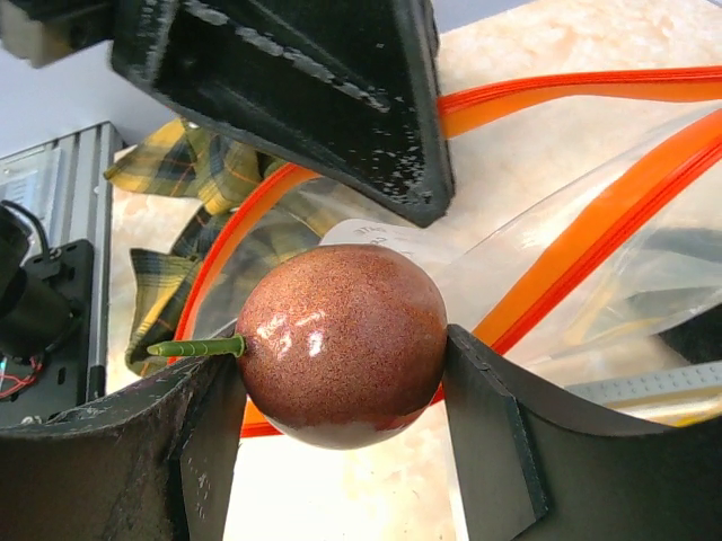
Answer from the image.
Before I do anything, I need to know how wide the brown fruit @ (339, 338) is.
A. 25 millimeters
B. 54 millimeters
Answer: B
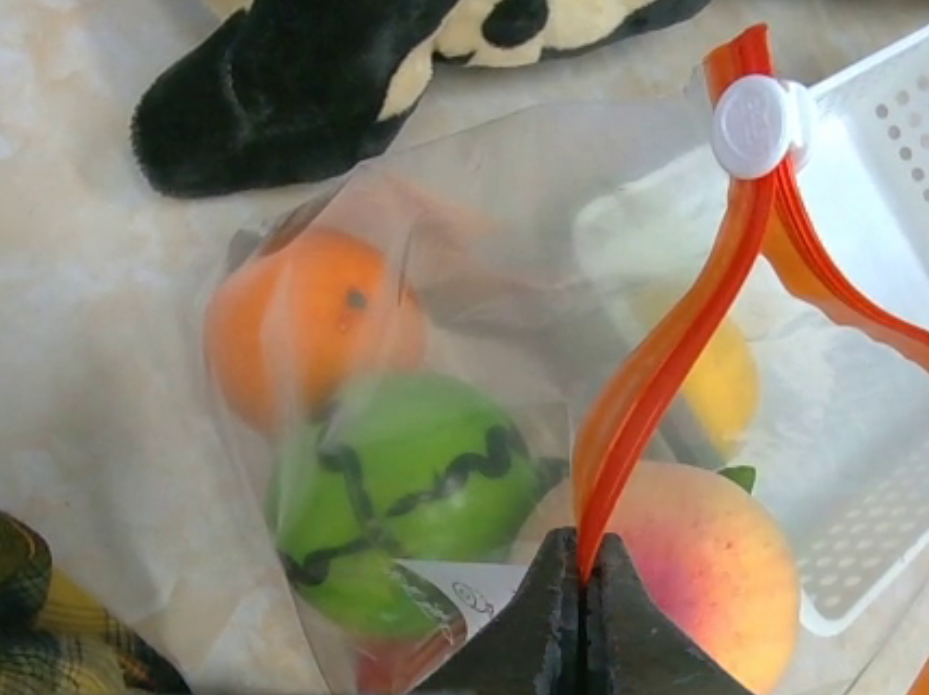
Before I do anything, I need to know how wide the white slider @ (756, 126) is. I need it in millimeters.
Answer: 14 millimeters
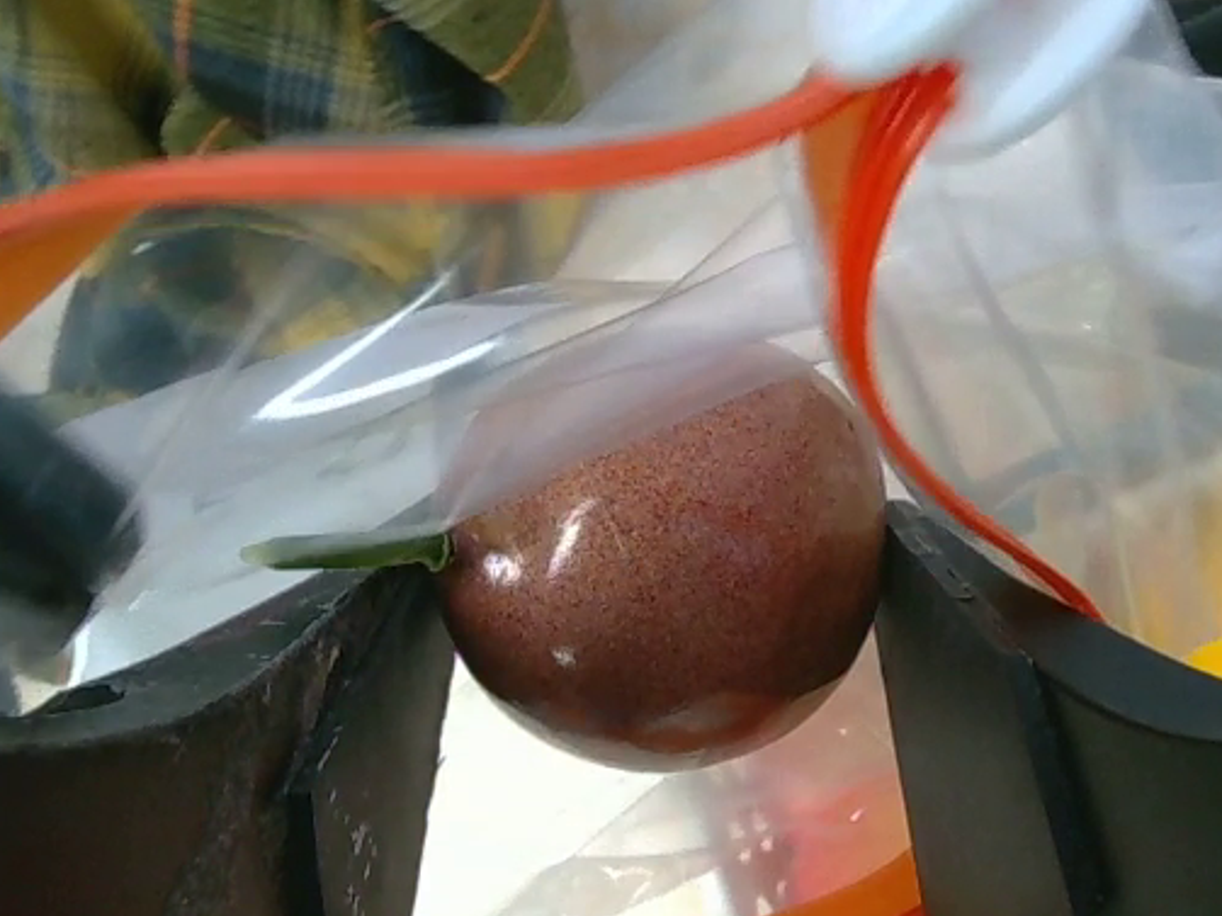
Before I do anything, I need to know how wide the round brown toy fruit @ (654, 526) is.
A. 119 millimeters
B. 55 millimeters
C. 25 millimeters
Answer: B
